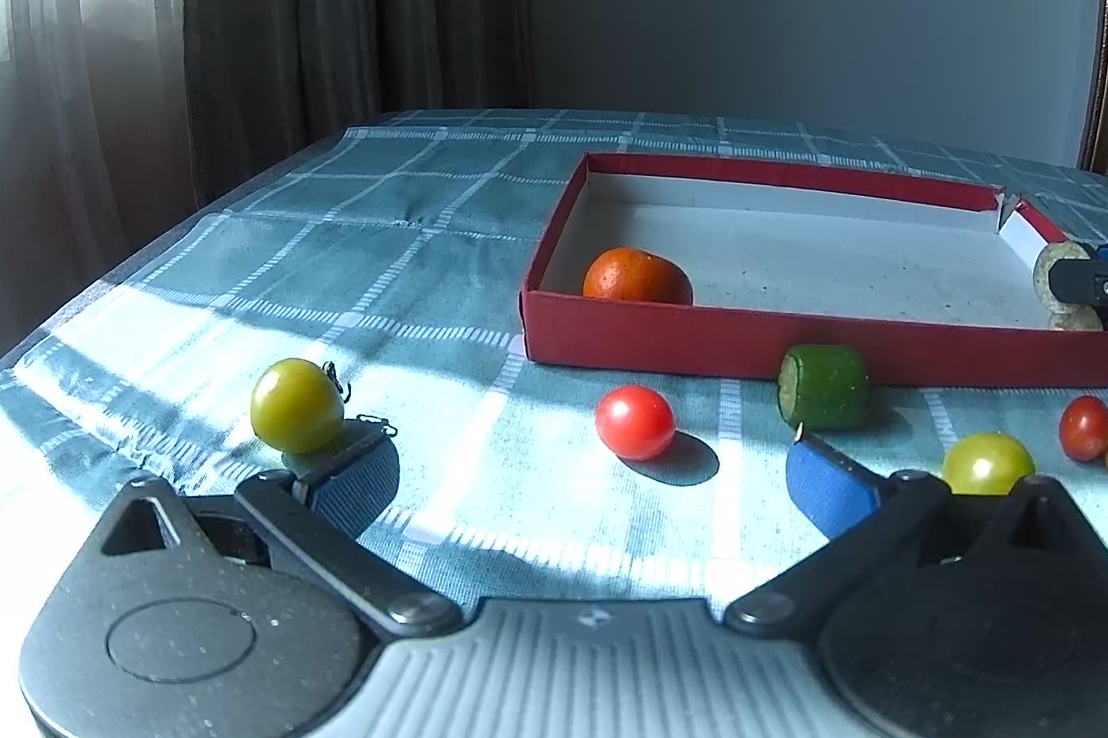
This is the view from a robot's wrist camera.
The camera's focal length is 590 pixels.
Q: Would nudging the red cherry tomato at pixel (632, 416) rightward in the camera's view give it more room from the green tomato at pixel (984, 463)?
A: no
Q: Would shifting the green tomato at pixel (984, 463) to the right, in the camera's view, reduce its clearance from the red cherry tomato at pixel (632, 416)?
A: no
Q: If the robot was trying to centre the cucumber stub, did its aim overshoot to the left?
A: yes
Q: Which way, right or left, should you tell someone standing behind the camera and facing the same way to turn so the cucumber stub is straight ahead?
A: right
